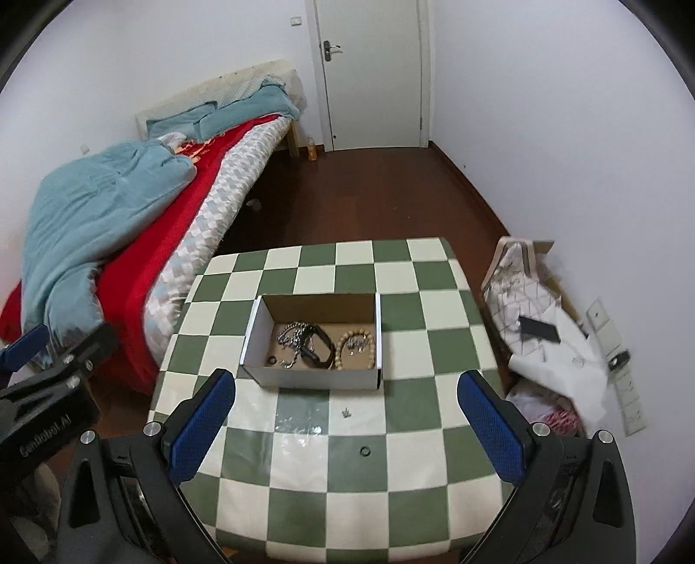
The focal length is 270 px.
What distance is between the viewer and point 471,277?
1.045m

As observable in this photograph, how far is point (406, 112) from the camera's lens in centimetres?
180.7

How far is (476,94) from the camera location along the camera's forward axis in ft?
3.372

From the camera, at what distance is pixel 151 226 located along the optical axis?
0.623 m

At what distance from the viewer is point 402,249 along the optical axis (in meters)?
0.527

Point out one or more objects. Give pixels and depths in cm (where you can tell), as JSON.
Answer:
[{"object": "tiny earring", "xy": [346, 412], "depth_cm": 33.0}, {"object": "box", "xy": [312, 378], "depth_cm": 32.1}, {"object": "small black ring", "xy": [365, 451]}, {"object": "black band", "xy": [319, 347]}]

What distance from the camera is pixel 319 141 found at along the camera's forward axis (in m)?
2.021

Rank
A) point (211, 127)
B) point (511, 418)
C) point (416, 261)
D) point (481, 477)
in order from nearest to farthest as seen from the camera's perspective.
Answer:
point (511, 418) < point (481, 477) < point (416, 261) < point (211, 127)

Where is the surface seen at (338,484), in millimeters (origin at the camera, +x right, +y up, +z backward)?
(-9, -231, -266)

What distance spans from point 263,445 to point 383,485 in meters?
0.162

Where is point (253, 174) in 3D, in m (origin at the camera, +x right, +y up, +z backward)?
(-0.376, 0.494, -0.971)

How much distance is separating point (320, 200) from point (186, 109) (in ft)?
5.081

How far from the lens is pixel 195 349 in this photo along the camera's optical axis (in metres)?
0.407

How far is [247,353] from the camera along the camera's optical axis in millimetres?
327

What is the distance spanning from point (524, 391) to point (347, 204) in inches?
49.90

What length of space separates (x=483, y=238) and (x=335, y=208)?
2.681 feet

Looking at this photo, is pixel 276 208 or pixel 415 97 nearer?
pixel 276 208

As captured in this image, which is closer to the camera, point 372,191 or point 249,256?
point 249,256
